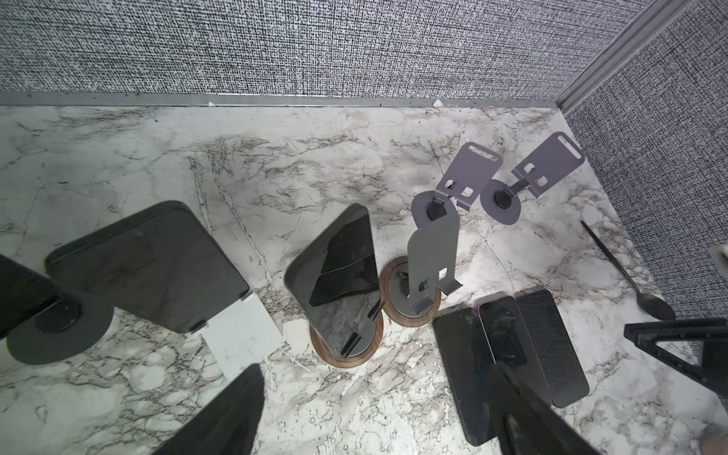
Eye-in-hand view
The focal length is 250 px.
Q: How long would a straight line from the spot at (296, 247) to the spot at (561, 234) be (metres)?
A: About 0.473 m.
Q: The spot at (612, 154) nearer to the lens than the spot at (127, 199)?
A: No.
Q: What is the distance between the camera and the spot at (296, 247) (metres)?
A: 0.345 m, roughly.
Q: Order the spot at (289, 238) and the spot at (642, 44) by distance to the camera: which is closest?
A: The spot at (289, 238), I think.
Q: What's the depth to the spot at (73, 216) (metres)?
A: The camera is 0.294 m from the spot at (73, 216).
